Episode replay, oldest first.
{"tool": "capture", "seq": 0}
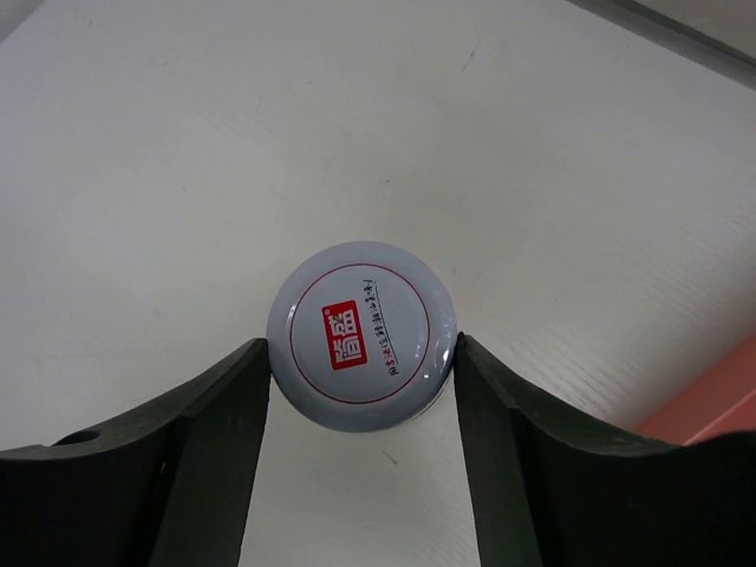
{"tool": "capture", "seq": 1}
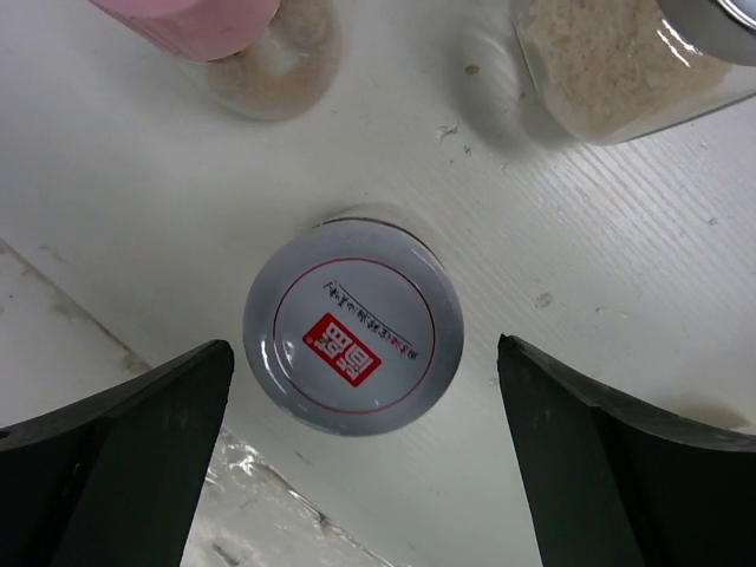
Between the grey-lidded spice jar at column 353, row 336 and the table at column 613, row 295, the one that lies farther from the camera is the table.
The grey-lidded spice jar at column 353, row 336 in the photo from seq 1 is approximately six centimetres in width.
